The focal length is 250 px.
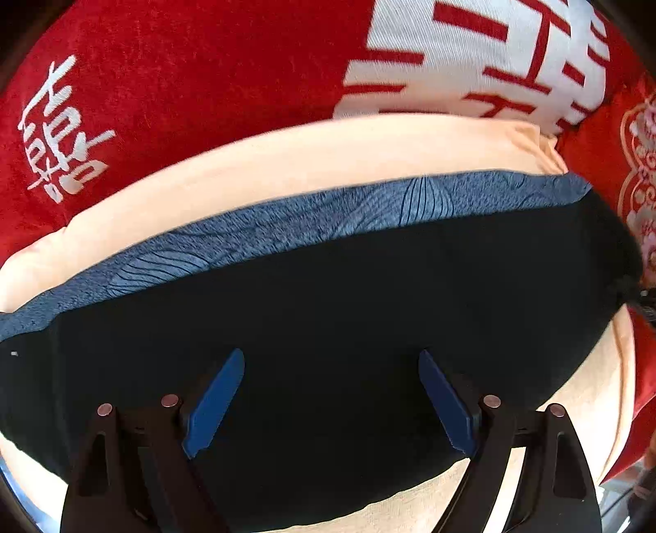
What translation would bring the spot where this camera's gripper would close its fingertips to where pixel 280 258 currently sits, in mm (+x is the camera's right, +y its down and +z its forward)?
(-28, -46, 9)

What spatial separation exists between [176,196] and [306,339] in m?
0.155

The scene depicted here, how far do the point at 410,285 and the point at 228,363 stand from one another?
102 millimetres

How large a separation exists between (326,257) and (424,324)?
66mm

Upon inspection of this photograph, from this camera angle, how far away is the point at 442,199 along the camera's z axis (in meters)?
0.150

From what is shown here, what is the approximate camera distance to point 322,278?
13.7cm

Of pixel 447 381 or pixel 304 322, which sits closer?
pixel 447 381

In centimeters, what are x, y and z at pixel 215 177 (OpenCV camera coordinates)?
(-9.0, -7.9, 17.1)

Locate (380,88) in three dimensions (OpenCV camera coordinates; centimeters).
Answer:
(4.0, -15.3, 15.8)

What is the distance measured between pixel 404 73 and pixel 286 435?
0.256 meters

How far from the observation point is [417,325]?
13.0cm

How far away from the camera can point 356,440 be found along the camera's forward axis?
111 millimetres

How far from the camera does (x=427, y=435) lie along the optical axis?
11.1 cm

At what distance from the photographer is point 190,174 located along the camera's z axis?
0.172 m

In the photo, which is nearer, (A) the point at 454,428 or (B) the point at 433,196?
(A) the point at 454,428

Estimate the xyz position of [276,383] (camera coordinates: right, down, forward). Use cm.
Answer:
(-2.8, 5.4, 12.1)

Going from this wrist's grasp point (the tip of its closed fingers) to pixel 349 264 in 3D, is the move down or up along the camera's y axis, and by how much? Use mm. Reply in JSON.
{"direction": "up", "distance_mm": 43}

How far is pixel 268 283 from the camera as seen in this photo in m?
0.136

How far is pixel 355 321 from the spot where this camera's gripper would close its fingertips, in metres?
0.018

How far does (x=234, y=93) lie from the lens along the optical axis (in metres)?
0.138

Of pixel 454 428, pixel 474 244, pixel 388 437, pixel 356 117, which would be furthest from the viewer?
pixel 356 117

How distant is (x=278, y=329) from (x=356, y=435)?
0.228 ft

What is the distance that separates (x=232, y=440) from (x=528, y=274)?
0.219 metres

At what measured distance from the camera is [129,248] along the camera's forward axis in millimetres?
135

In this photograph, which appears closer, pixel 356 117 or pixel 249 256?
pixel 249 256

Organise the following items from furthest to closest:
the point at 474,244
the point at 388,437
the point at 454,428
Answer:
the point at 474,244, the point at 388,437, the point at 454,428

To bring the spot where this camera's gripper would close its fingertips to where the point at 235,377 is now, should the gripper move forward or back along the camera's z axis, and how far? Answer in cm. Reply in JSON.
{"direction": "back", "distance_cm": 2.7}
